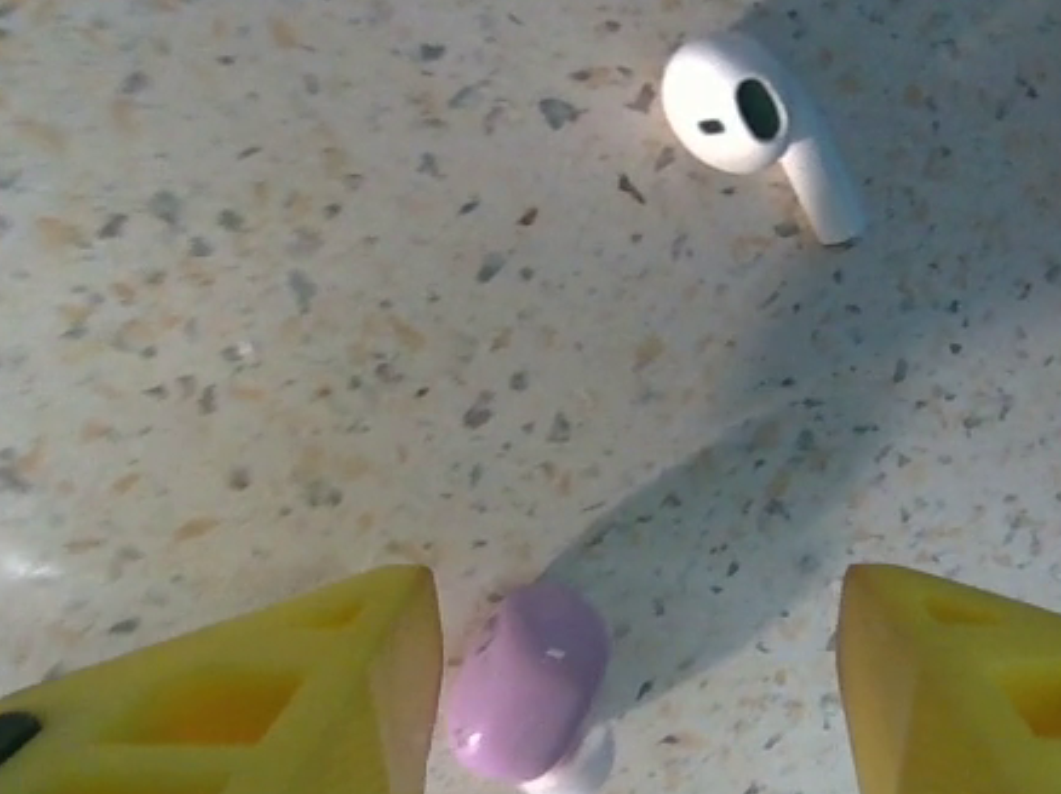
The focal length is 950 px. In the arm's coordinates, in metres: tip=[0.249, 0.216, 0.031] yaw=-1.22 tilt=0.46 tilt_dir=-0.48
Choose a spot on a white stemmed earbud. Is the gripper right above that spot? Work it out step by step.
White stemmed earbud: at (749, 119)
Where the gripper would land: (578, 531)
Gap right in the image ≈ 0.013 m
Gap up in the image ≈ 0.048 m
Image right, in the arm's axes = (cos(yaw), sin(yaw)) = (cos(-1.22), sin(-1.22)) = (0.344, -0.939)
Image up, in the arm's axes = (-sin(yaw), cos(yaw)) = (0.939, 0.344)
Move = gap right * image right + gap up * image up = 0.013 * (0.344, -0.939) + 0.048 * (0.939, 0.344) = (0.050, 0.004) m
New position = tip + move = (0.249, 0.216) + (0.050, 0.004) = (0.299, 0.220) m
Distance to move = sqrt(0.050^2 + 0.004^2) = 0.050 m
Lined up (within 0.02 m)? 0.050 >= 0.02, so no
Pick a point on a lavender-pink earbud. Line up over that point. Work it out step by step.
Lavender-pink earbud: at (529, 686)
Where the gripper would land: (578, 531)
Gap right in the image ≈ -0.009 m
Gap up in the image ≈ -0.012 m
Image right, in the arm's axes = (cos(yaw), sin(yaw)) = (cos(-1.22), sin(-1.22)) = (0.344, -0.939)
Image up, in the arm's axes = (-sin(yaw), cos(yaw)) = (0.939, 0.344)
Move = gap right * image right + gap up * image up = -0.009 * (0.344, -0.939) + (-0.012) * (0.939, 0.344) = (-0.014, 0.004) m
New position = tip + move = (0.249, 0.216) + (-0.014, 0.004) = (0.235, 0.220) m
Distance to move = sqrt((-0.014)^2 + 0.004^2) = 0.015 m
Lined up before the move (within 0.02 m)? 0.015 < 0.02, so yes
